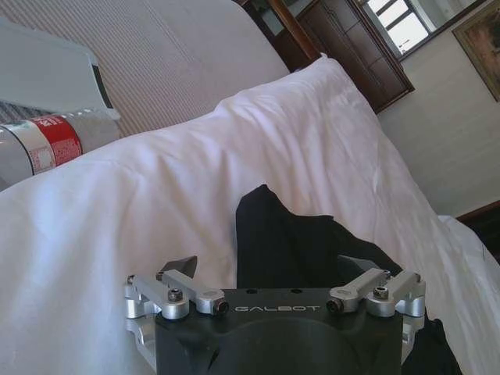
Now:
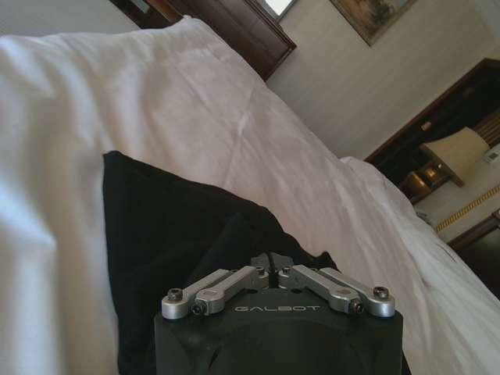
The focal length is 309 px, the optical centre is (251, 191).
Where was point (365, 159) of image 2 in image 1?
[458, 217]
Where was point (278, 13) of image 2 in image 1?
[401, 52]
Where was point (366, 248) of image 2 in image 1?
[464, 322]
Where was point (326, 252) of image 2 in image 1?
[438, 321]
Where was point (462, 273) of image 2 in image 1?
out of view
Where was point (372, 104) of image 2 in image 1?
[482, 161]
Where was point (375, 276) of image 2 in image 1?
[471, 354]
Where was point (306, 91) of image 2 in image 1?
[411, 133]
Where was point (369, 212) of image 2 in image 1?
[468, 285]
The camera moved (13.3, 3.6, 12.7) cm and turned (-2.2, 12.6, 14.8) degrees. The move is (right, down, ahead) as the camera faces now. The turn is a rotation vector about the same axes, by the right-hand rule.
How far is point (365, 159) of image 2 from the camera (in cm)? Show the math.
Same point in image 1: (458, 217)
Lens distortion: small
With the camera's turn undone = (458, 217) rotated by (2.2, -12.6, -14.8) degrees = (370, 163)
Shift in x = 370 − 365 = 5 px, too small to triangulate
Depth by eye ≈ 371.7 cm
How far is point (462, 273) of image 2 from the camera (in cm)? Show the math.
Same point in image 1: out of view, so can't triangulate
Depth by eye ≈ 100.3 cm
